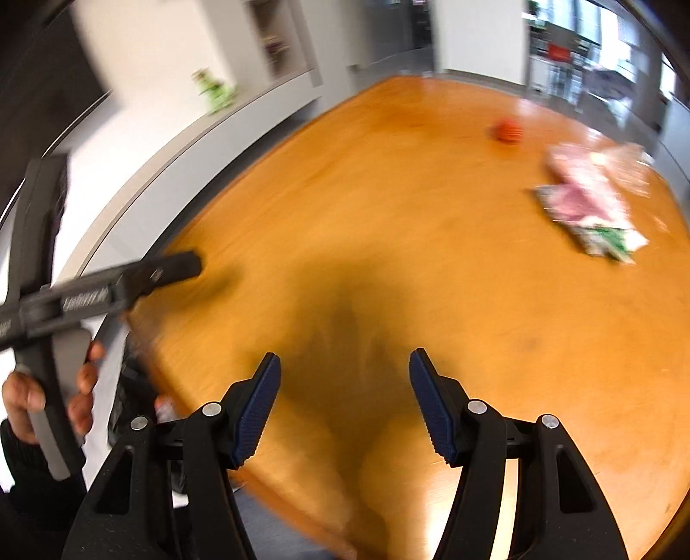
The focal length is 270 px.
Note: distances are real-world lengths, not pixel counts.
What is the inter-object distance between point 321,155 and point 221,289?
21.5cm

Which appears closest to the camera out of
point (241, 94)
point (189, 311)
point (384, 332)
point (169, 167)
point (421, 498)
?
point (421, 498)

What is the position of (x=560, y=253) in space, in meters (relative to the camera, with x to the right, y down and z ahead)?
(0.197, -0.034, 0.182)

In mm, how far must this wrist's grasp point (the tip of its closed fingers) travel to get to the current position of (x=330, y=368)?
50

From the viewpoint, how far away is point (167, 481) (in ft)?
0.166

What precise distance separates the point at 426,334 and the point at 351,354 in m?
0.053

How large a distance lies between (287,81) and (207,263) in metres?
1.194

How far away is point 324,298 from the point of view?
0.204m

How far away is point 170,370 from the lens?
19.5cm

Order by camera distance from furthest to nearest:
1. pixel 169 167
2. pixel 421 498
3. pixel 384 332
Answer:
1. pixel 169 167
2. pixel 384 332
3. pixel 421 498

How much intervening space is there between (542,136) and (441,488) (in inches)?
18.68

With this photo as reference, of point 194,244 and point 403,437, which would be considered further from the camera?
point 194,244

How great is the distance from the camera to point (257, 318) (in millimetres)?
206

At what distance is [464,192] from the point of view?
237mm

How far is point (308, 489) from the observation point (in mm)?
134

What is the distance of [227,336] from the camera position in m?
0.203

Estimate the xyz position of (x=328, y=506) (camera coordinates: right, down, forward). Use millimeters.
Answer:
(-11, 137, 126)

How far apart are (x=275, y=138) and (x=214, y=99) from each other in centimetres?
48.2

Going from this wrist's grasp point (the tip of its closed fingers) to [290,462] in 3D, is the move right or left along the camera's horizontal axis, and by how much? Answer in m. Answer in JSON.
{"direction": "left", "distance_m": 0.037}

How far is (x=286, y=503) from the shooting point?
130 mm

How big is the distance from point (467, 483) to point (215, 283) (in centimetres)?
25.0

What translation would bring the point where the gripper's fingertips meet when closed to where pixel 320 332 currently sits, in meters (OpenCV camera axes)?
(-0.019, -0.006, 0.061)

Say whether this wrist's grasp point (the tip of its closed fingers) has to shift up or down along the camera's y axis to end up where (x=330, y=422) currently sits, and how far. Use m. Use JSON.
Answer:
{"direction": "down", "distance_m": 0.049}

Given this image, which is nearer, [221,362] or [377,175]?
[221,362]

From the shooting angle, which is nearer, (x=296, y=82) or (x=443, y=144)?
(x=443, y=144)

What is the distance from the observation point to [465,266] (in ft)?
0.642

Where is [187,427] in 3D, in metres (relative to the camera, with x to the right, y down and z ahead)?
(-0.047, 0.041, 0.061)
